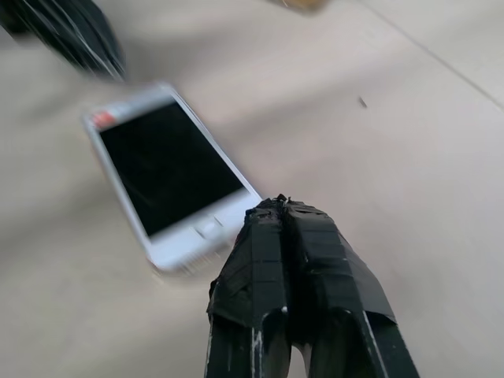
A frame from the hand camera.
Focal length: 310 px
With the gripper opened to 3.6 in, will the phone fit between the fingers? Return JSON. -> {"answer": true}
